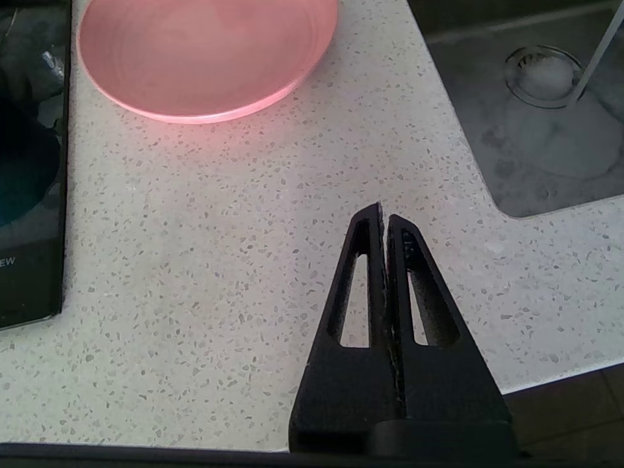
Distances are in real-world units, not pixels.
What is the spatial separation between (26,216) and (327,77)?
0.239 metres

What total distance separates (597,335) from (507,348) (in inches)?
2.16

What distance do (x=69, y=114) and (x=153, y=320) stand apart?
0.611 feet

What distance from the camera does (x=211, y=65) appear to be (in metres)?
0.348

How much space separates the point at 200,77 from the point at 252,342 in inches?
8.46

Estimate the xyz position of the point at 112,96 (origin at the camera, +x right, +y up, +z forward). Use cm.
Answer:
(-13.9, 9.6, 30.6)

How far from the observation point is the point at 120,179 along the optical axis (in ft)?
1.011

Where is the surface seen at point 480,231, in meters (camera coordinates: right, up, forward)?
(0.110, 0.001, 0.269)

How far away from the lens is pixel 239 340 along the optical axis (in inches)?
10.13

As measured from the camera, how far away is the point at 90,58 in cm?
32.6

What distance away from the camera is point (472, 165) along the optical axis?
28.8 centimetres

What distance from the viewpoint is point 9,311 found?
0.276m

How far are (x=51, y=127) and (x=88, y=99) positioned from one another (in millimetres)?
35

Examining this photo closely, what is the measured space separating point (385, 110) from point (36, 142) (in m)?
0.265

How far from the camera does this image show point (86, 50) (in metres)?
0.329

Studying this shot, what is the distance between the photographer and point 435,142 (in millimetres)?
298

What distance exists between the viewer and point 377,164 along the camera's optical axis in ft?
0.968

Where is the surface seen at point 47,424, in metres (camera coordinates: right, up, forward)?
(-0.152, -0.110, 0.249)
